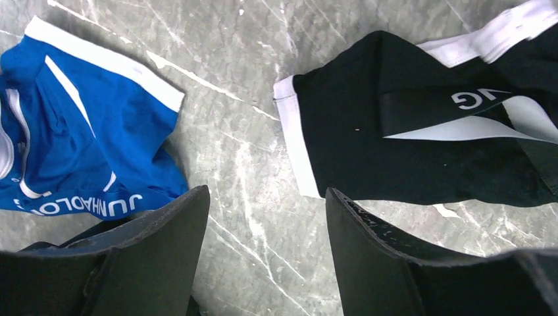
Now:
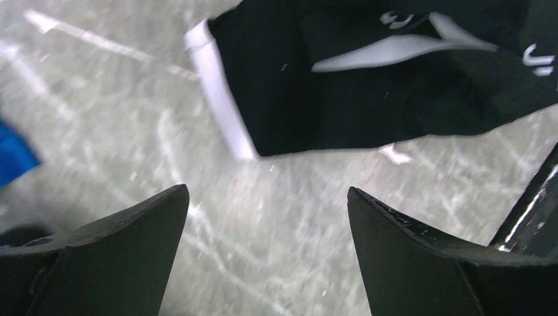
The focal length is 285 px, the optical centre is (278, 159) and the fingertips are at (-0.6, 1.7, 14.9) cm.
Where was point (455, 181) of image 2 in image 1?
[498, 242]
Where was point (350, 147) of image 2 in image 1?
[403, 199]
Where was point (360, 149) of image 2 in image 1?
[412, 203]
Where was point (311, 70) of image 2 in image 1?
[382, 137]
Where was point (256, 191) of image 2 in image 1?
[311, 221]
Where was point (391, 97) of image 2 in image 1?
[450, 165]
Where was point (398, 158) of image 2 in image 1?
[445, 213]
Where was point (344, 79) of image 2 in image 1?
[410, 147]
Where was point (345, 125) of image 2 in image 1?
[402, 183]
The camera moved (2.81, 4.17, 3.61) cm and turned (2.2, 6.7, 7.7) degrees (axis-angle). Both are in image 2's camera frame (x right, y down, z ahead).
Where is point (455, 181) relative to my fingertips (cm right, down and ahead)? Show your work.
In image 1: (498, 242)
Lens distortion: small
Without the rotation = (498, 242) rotated by (-2.2, -6.7, -7.7) degrees = (460, 221)
Shift in y = 221 − 181 = 40 px
Pixels from centre = 221 − 159 = 62 px
Depth = (focal length × move down − pixels from centre × move ahead) / shift = (285 × 4.17 − 62 × 3.61) / 40 = (1188.45 − 223.82) / 40 = 964.63 / 40 = 24.1 cm
Right of the camera = (x − centre x) × depth / focal length = (455 − 278) × 24.1 / 285 = 15.0 cm
Down from the camera = (y − centre y) × depth / focal length = (181 − 159) × 24.1 / 285 = 1.9 cm
Offset = (right, down, depth) − fingertips = (15.0, 1.9, 24.1) − (-0.6, 1.7, 14.9) = (15.6, 0.2, 9.2) cm
Would the fingertips close on that exact spot? no
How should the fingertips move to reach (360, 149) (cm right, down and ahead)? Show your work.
In image 1: (412, 203)
Lens distortion: small
Without the rotation = (412, 203) rotated by (-2.2, -6.7, -7.7) degrees = (379, 196)
Shift in y = 196 − 149 = 47 px
Pixels from centre = 196 − 159 = 37 px
Depth = (focal length × move down − pixels from centre × move ahead) / shift = (285 × 4.17 − 37 × 3.61) / 47 = (1188.45 − 133.57) / 47 = 1054.88 / 47 = 22.4 cm
Right of the camera = (x − centre x) × depth / focal length = (360 − 278) × 22.4 / 285 = 6.4 cm
Down from the camera = (y − centre y) × depth / focal length = (149 − 159) × 22.4 / 285 = -0.8 cm
Offset = (right, down, depth) − fingertips = (6.4, -0.8, 22.4) − (-0.6, 1.7, 14.9) = (7.0, -2.5, 7.5) cm
Would the fingertips close on that exact spot? no
